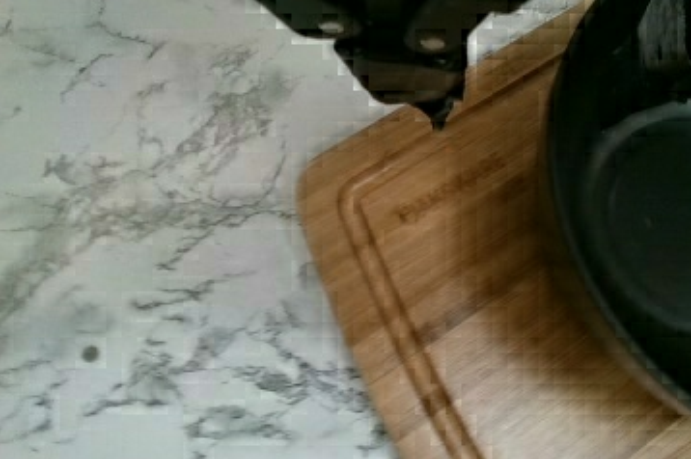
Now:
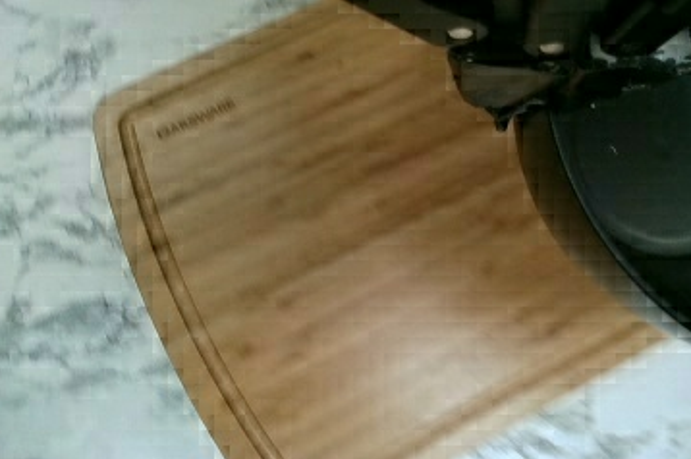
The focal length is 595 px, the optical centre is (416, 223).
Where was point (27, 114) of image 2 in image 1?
[170, 201]
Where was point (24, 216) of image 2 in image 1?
[187, 368]
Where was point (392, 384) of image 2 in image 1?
out of view
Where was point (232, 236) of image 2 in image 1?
[544, 371]
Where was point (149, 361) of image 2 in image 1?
out of view
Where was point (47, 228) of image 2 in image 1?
[228, 383]
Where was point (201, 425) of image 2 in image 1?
out of view
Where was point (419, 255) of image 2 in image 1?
out of view
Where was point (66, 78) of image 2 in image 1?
[223, 140]
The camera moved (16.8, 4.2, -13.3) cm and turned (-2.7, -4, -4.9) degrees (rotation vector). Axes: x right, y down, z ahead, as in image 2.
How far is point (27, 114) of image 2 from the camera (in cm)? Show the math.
Same point in image 1: (170, 201)
Lens distortion: small
Without the rotation = (170, 201) rotated by (2.7, 4, 4.9) degrees = (220, 155)
Parallax in x = 220 - 27 = 193 px
Pixels from centre = 220 - 416 = -196 px
Depth = (focal length × move right - pixels from centre × move ahead) / parallax = (595 × 16.8 - (-196) × (-13.3)) / 193 = (9996 - 2606.8) / 193 = 7389.2 / 193 = 38.3 cm
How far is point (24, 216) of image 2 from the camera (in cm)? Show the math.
Same point in image 1: (187, 368)
Lens distortion: small
Without the rotation = (187, 368) rotated by (2.7, 4, 4.9) degrees = (226, 318)
Parallax in x = 226 - 24 = 202 px
Pixels from centre = 226 - 416 = -190 px
Depth = (focal length × move right - pixels from centre × move ahead) / parallax = (595 × 16.8 - (-190) × (-13.3)) / 202 = (9996 - 2527) / 202 = 7469 / 202 = 37.0 cm
